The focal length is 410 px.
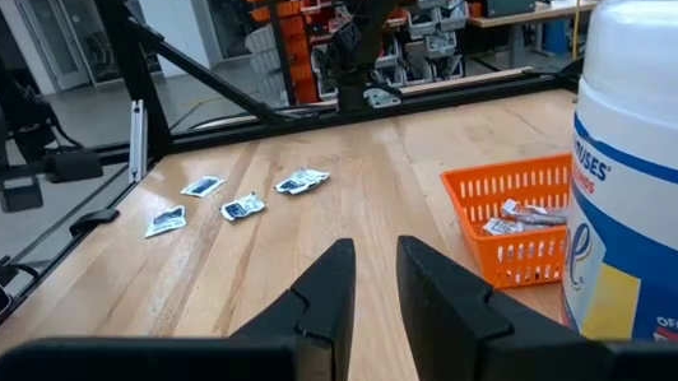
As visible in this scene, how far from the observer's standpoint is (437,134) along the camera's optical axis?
622mm

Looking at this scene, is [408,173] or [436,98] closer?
[408,173]

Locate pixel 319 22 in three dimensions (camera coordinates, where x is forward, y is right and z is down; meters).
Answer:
(2.462, -0.120, -1.016)

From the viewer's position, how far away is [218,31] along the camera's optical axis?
4.498 meters

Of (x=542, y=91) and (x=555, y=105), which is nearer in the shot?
(x=555, y=105)

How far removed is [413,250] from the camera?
9.5 centimetres

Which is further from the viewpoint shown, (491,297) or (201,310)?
(201,310)

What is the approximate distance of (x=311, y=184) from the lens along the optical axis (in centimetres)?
52.5

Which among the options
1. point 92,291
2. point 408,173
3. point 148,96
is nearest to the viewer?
point 92,291

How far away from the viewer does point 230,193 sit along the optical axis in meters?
0.559

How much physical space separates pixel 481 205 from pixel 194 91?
4.128 m

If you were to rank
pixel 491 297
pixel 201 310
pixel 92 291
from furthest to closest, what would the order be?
pixel 92 291 > pixel 201 310 > pixel 491 297

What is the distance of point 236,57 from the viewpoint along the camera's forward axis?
4.630m

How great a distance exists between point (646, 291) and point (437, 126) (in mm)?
546

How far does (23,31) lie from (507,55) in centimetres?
481.1

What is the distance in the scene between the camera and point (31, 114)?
0.727m

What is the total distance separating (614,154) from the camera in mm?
119

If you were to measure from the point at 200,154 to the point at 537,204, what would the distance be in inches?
21.94

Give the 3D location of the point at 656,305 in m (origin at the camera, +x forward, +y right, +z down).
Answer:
(0.121, 0.092, 0.033)

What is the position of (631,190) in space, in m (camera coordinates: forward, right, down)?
(0.117, 0.083, 0.000)

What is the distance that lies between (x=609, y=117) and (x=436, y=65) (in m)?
2.289

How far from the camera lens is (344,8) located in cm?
236.8

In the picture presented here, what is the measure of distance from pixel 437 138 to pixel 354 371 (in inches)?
16.11
